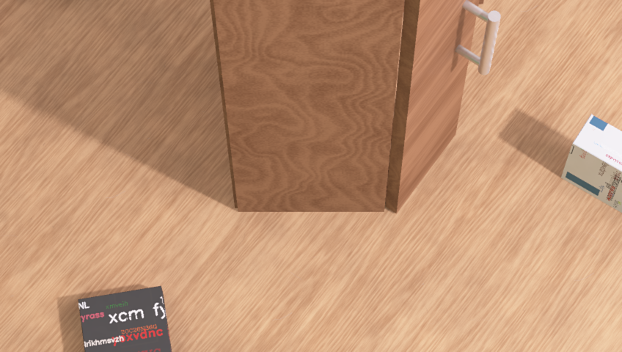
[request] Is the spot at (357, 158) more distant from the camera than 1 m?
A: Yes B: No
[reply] A: Yes
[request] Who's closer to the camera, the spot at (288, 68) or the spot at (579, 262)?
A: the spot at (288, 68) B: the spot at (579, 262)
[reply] A: the spot at (288, 68)
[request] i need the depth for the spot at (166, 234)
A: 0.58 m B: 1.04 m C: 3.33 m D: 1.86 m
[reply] D: 1.86 m
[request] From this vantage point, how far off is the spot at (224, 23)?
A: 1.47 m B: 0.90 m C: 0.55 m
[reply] A: 1.47 m
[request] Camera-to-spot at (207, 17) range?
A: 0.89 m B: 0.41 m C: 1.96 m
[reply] C: 1.96 m
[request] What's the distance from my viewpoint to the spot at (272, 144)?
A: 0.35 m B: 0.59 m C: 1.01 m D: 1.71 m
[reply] D: 1.71 m
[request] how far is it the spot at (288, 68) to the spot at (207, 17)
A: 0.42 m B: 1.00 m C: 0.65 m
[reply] A: 0.42 m
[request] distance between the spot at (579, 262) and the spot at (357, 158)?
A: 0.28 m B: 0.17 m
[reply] A: 0.28 m
